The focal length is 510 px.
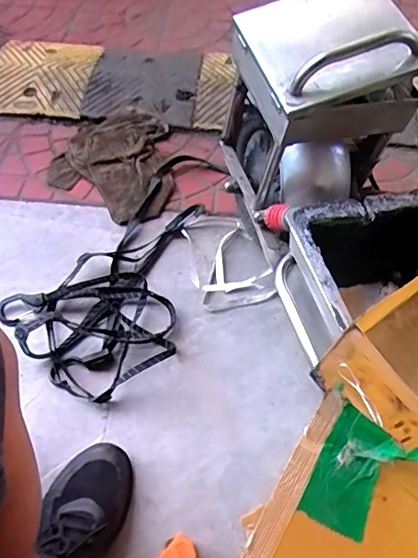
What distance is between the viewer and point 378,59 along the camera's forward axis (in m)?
0.601

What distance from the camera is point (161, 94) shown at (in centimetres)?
116.9

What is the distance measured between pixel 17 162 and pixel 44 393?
50.4 cm

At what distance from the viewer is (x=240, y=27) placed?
66.4 centimetres

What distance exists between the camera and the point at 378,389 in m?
0.426

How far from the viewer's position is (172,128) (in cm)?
112.9

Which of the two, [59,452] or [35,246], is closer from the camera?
[59,452]

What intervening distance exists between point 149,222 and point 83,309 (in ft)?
0.680

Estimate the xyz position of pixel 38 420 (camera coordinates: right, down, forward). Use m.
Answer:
(-0.250, 0.208, 0.763)

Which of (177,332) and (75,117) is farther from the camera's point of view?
(75,117)

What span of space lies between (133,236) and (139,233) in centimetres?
1.1

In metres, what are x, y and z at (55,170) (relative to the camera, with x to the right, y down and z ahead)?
(-0.307, -0.218, 1.030)

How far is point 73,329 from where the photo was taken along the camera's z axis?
2.696 ft

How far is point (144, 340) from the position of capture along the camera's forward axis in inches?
31.89

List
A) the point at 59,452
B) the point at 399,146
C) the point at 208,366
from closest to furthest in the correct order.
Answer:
the point at 59,452 → the point at 208,366 → the point at 399,146

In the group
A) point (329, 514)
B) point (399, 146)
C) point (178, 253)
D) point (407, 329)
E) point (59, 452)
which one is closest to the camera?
point (329, 514)

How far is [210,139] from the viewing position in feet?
3.671

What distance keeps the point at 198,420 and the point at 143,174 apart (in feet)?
1.588

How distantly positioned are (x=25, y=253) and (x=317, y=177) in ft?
1.721

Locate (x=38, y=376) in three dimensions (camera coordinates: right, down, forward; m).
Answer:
(-0.261, 0.149, 0.795)

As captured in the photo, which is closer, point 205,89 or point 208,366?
point 208,366

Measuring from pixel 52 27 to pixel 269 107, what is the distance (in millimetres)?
1068

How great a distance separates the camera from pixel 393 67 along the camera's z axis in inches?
23.90
